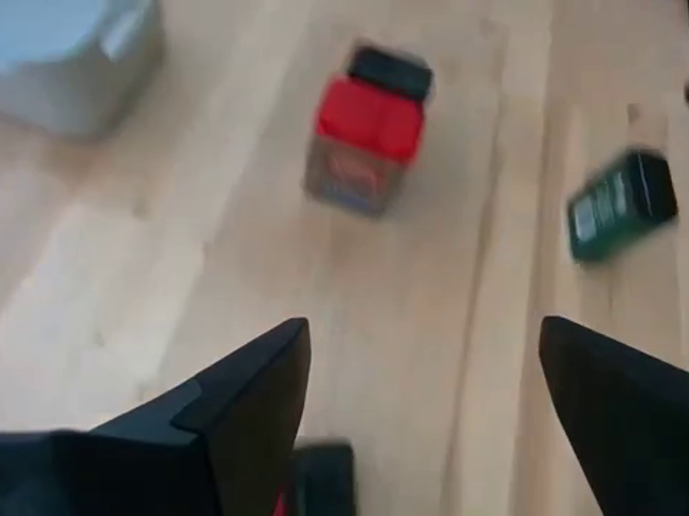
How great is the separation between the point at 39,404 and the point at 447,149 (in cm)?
33.1

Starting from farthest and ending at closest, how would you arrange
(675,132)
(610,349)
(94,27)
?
(675,132) → (94,27) → (610,349)

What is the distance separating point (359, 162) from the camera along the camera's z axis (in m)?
0.297

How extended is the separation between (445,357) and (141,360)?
7.61 inches

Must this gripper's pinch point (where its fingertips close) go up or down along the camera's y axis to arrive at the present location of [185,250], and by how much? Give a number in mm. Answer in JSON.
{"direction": "up", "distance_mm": 25}

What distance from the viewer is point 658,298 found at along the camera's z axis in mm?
372

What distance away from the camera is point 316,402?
291 millimetres

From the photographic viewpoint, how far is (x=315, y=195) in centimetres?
34.5

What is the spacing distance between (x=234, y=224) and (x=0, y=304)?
141 mm

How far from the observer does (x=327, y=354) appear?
0.996 feet

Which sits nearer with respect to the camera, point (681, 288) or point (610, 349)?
point (610, 349)

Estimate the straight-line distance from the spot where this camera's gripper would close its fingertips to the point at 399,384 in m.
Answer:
0.207

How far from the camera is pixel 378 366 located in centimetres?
30.7

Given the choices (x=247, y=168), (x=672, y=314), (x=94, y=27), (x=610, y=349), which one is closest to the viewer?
(x=610, y=349)

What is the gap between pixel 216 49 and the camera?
0.381m

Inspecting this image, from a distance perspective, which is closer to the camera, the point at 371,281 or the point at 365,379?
the point at 365,379

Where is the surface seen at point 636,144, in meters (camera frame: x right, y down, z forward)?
(0.290, -0.113, 0.439)

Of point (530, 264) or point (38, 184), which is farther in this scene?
point (530, 264)

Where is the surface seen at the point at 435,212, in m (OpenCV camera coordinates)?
(0.072, -0.035, 0.362)

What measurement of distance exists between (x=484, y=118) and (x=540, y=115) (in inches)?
2.44

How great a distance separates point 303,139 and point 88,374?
0.216 meters

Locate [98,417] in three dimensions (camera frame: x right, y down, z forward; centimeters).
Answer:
(-13.7, 8.9, 26.7)

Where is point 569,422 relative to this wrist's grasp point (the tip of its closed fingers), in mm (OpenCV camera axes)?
(27, 13, -19)

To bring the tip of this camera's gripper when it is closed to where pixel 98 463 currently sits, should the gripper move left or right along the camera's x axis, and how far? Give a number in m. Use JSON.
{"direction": "left", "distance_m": 0.039}

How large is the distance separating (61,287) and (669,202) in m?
0.401

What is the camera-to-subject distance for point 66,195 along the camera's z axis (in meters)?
0.313

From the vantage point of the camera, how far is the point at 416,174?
372 mm
